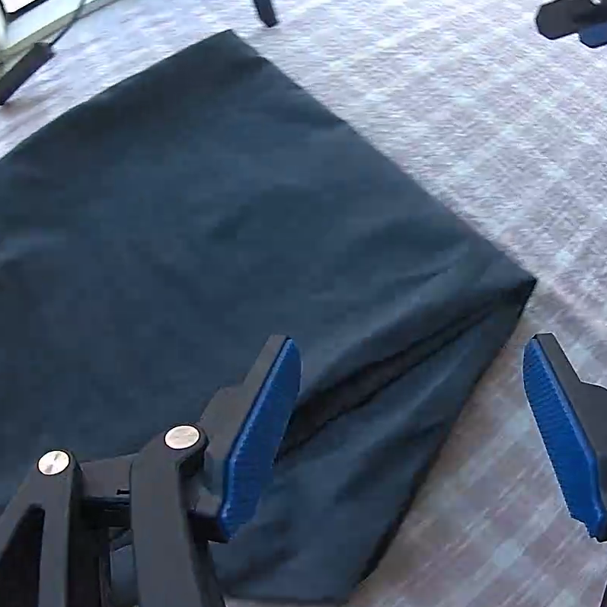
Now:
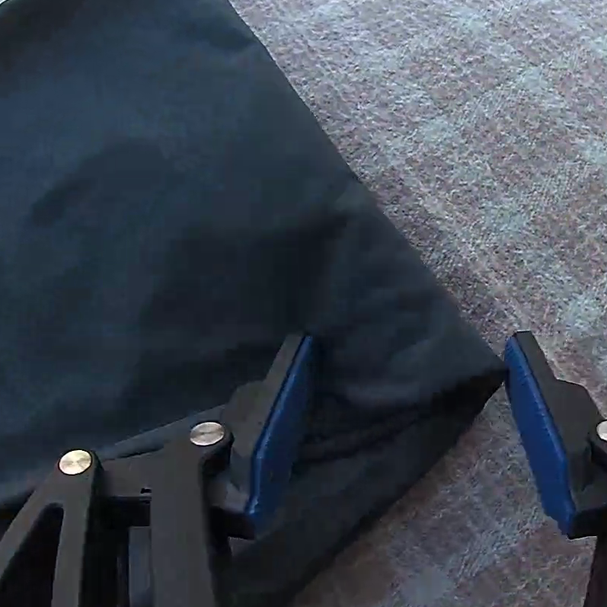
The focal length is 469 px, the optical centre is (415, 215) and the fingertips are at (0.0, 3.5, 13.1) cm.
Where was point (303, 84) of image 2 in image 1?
[374, 146]
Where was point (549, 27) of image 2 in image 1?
[513, 97]
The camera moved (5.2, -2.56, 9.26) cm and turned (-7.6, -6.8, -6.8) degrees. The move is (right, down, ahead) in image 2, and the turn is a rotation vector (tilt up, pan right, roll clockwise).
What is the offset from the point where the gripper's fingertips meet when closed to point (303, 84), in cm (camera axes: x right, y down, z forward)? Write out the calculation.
Match in image 1: (374, 146)
Lens distortion: small
Corrected for the turn = (374, 146) rotated by (7.6, 6.8, 6.8) degrees = (442, 80)
Disparity in x = 442 − 303 = 139 px
Pixels from centre = 442 − 415 = 27 px
Depth = (focal length × move right − pixels from centre × move ahead) ÷ disparity = (469 × 5.2 − 27 × 9.26) ÷ 139 = (2438.8 − 250.02) ÷ 139 = 2188.78 ÷ 139 = 15.7 cm
Right of the camera ≈ -4.0 cm
Down from the camera ≈ -4.6 cm
From the fingertips = (right, down, depth) − fingertips = (-4.0, -4.6, 15.7) − (0.0, 3.5, 13.1) = (-4.0, -8.1, 2.6) cm
Is that point where the fingertips would close? no
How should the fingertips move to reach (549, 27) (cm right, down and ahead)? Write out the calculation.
Match in image 1: (513, 97)
Lens distortion: too large to triangulate
Depth ≈ 17.9 cm
Right of the camera ≈ 5.6 cm
Down from the camera ≈ -7.9 cm
From the fingertips = (right, down, depth) − fingertips = (5.6, -7.9, 17.9) − (0.0, 3.5, 13.1) = (5.6, -11.4, 4.8) cm
Is that point where the fingertips would close? no
